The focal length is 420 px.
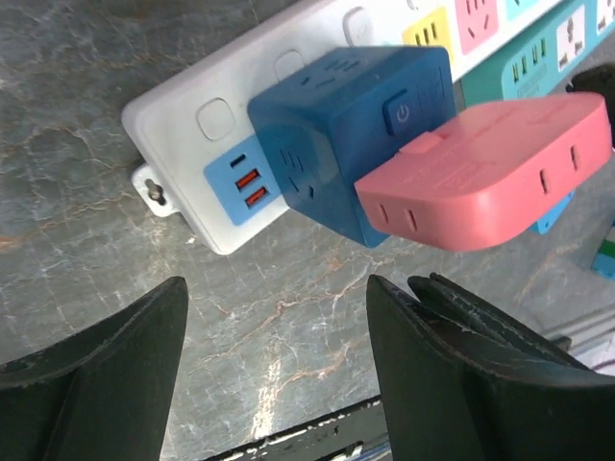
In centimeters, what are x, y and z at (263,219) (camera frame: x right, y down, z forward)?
(-2.2, -0.5, 20.3)

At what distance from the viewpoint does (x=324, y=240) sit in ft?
0.894

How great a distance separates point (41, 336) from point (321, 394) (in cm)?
21.0

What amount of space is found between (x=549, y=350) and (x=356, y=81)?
0.102 m

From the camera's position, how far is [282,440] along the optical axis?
31.7 cm

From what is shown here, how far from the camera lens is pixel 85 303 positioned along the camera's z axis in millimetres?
194

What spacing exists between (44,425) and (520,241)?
0.450m

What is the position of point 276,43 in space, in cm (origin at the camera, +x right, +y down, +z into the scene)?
(-1.4, -8.0, 17.7)

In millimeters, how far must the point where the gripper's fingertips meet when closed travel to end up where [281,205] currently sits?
66

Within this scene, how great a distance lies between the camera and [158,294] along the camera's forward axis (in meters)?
0.118

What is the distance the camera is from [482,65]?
280mm

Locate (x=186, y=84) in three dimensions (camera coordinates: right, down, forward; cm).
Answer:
(-4.8, -5.7, 16.1)

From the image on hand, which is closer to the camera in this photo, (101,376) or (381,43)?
(101,376)

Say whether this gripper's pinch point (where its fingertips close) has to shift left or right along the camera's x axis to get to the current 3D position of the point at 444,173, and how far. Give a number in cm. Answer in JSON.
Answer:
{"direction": "right", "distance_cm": 5.0}

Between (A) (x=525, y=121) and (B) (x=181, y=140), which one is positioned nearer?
(A) (x=525, y=121)

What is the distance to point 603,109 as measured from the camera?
0.116 meters

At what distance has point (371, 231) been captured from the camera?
0.158 metres

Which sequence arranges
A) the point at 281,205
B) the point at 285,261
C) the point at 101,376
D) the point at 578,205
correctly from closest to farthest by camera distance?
the point at 101,376
the point at 281,205
the point at 285,261
the point at 578,205

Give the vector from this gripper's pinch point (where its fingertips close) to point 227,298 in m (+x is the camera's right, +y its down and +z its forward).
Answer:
(-0.036, 0.021, 0.094)

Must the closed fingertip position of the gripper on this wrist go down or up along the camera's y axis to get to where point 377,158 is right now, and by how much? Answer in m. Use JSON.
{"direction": "up", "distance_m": 0.044}

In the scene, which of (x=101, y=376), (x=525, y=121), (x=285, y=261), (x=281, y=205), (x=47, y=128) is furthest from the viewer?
(x=285, y=261)

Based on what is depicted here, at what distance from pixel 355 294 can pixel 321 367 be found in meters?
0.062

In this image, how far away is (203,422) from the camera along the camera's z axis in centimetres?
26.4

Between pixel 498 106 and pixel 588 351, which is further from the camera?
pixel 588 351

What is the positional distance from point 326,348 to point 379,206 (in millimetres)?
206

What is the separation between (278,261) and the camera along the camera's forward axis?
25.6cm

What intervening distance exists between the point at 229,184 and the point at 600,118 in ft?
0.437
